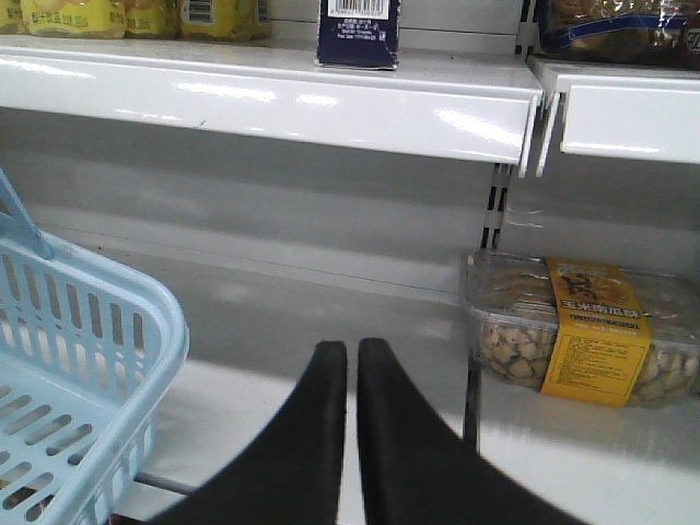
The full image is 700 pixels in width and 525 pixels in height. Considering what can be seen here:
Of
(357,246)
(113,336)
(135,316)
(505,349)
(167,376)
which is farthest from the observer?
(357,246)

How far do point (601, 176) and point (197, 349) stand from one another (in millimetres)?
460

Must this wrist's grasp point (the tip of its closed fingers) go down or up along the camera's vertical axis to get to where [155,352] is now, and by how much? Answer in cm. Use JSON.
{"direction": "down", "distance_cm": 3.8}

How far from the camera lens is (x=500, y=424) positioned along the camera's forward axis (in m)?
0.48

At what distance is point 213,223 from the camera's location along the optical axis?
722 mm

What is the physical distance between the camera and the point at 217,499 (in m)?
0.06

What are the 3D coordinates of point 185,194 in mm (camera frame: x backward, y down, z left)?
(-717, -69, 217)

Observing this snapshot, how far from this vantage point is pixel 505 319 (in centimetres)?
49.0

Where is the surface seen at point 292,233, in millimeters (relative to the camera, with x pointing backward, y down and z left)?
(-694, -16, 73)

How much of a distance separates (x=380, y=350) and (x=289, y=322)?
52.5 centimetres

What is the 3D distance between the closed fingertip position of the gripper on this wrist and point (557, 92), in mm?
174

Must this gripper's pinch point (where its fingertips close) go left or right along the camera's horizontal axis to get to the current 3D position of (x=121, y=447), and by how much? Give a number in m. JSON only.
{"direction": "left", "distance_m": 0.119}

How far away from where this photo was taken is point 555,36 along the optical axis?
44.9cm

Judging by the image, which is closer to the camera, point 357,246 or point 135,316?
point 135,316

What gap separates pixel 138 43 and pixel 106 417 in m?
0.29

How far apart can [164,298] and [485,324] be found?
0.30 meters

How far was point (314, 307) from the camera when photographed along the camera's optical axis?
65.4cm

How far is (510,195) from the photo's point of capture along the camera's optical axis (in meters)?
0.60

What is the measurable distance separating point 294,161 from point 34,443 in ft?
1.28

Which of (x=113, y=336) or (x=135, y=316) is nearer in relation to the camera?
(x=135, y=316)

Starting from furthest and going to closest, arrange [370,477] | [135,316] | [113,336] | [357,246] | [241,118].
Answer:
[357,246], [113,336], [135,316], [241,118], [370,477]

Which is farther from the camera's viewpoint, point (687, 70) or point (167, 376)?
point (687, 70)

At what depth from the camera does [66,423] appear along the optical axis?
429 millimetres

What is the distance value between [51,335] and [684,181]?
59.5cm

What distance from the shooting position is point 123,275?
0.35 m

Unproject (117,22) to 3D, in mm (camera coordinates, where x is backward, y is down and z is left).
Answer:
(-415, -171, 176)

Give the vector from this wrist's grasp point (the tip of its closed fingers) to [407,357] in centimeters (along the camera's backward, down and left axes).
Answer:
(-45.1, 8.8, -6.1)
